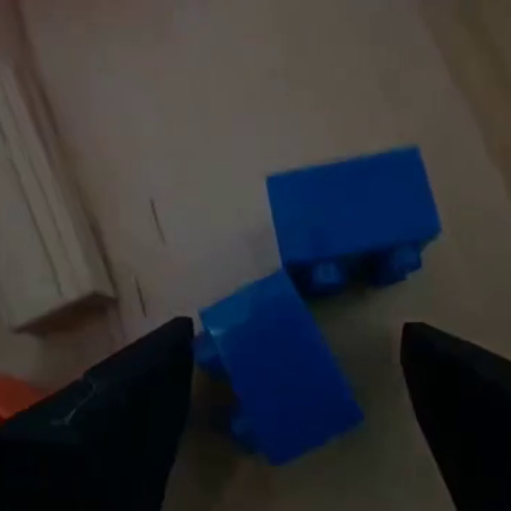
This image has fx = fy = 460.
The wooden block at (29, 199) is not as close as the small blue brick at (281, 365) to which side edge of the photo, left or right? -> right
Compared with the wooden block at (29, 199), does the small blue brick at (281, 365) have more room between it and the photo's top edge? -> yes
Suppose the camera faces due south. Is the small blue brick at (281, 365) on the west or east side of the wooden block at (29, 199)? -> west
